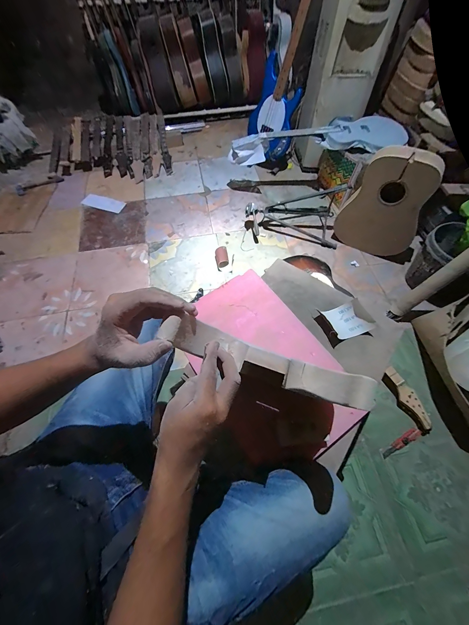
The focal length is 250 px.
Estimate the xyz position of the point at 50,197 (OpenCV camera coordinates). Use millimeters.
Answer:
(-1194, -745, 1609)

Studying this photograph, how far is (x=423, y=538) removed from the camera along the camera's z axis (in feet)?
2.600

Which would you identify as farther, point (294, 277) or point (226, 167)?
point (226, 167)

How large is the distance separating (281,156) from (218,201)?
546mm

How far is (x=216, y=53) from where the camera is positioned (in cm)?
176.4

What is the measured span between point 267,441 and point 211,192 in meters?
1.541

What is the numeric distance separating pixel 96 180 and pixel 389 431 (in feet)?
7.145

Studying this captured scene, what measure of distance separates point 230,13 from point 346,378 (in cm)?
245.1

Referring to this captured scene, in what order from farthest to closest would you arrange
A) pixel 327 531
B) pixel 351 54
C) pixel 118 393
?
pixel 351 54, pixel 118 393, pixel 327 531

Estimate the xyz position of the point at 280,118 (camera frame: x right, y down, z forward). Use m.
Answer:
(0.291, -1.220, 1.559)

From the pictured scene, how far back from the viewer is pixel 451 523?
2.699ft

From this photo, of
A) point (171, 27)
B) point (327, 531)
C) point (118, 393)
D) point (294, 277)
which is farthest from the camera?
point (171, 27)

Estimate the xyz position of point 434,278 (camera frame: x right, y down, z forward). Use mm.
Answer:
(818, -140, 1014)

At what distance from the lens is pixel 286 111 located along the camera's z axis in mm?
1524

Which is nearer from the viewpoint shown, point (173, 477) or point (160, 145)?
point (173, 477)

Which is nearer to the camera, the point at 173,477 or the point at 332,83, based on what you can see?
the point at 173,477

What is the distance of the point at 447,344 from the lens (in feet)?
3.108

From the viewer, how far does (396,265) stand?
1.312 m

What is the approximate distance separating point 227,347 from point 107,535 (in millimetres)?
294

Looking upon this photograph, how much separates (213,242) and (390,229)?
0.899m

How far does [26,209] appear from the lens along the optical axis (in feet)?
5.119

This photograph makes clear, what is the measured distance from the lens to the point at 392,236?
3.959 ft

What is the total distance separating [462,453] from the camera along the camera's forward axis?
2.971 feet
